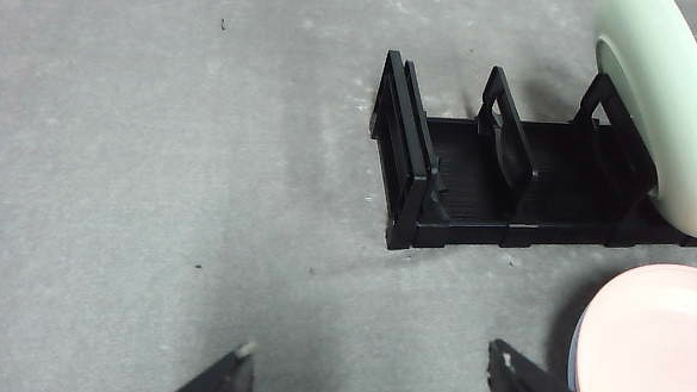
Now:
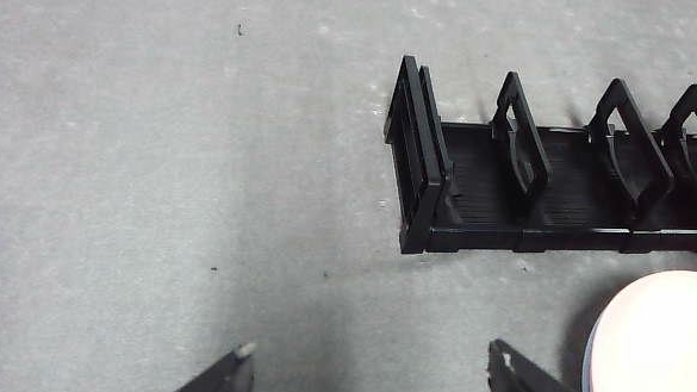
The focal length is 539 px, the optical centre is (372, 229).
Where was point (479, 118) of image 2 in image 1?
[465, 113]
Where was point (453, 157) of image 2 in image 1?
[438, 153]
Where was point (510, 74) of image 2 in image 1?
[495, 69]
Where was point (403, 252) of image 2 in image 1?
[389, 247]
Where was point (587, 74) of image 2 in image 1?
[572, 69]
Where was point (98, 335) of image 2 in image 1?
[80, 335]
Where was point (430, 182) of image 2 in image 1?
[416, 177]
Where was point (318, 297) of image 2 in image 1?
[304, 294]
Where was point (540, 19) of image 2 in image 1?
[525, 14]
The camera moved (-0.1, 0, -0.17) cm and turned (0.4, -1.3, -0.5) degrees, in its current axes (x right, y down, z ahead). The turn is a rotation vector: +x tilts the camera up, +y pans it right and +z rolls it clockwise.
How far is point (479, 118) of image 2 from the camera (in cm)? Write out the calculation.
Same point in image 1: (465, 113)
Lens distortion: small
Corrected for the turn = (465, 113) rotated by (-0.4, 1.3, 0.5) degrees = (478, 117)
Parallax in x = 478 - 479 = -1 px, too small to triangulate
Depth: about 47.6 cm
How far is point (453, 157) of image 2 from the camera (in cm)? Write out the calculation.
Same point in image 1: (438, 153)
Lens distortion: small
Corrected for the turn = (438, 153) rotated by (-0.4, 1.3, 0.5) degrees = (451, 157)
Parallax in x = 451 - 453 = -2 px, too small to triangulate
Depth: about 43.2 cm
